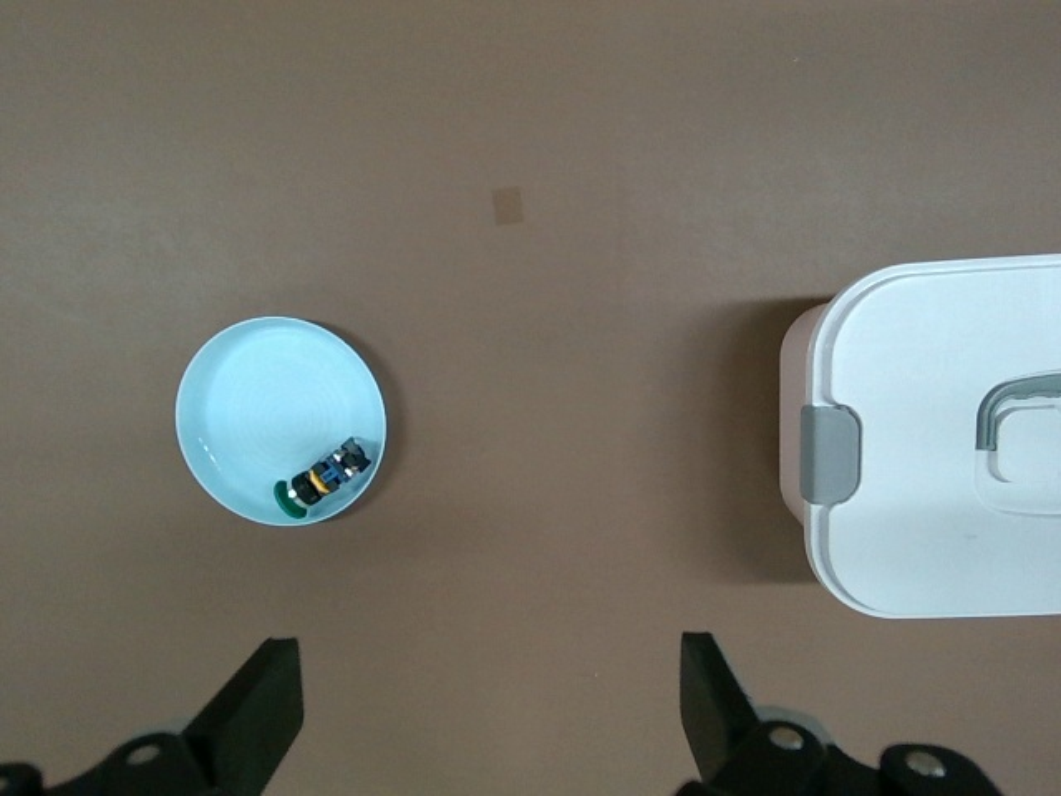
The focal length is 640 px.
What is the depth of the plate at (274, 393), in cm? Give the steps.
True size ≈ 18.6 cm
Opposite edges: (176, 421), (385, 421)
Apparent size = 385 − 176 = 209 px
Distance from the camera = focal length × true size / apparent size = 640 × 18.6 / 209 = 57.0 cm
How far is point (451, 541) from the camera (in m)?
0.590
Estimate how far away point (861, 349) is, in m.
0.408
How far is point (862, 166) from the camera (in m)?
0.534
